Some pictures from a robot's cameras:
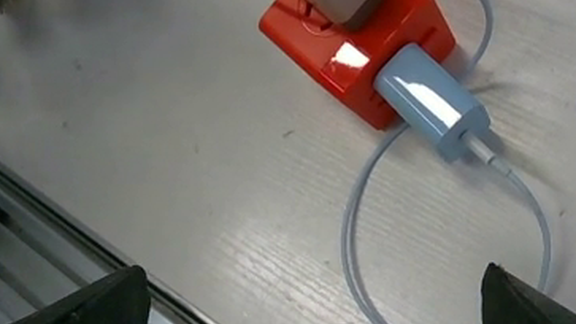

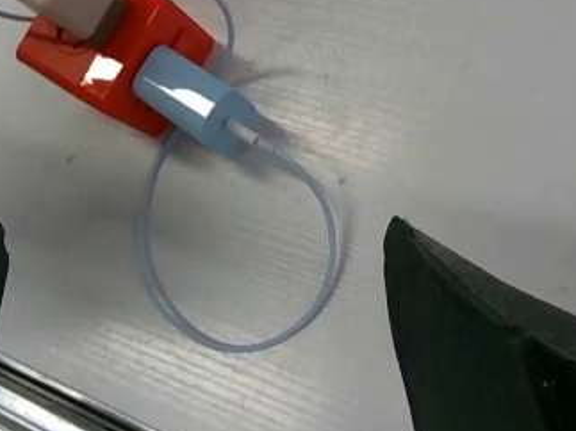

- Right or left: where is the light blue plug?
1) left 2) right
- 1
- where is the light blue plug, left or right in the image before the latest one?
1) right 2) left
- 1
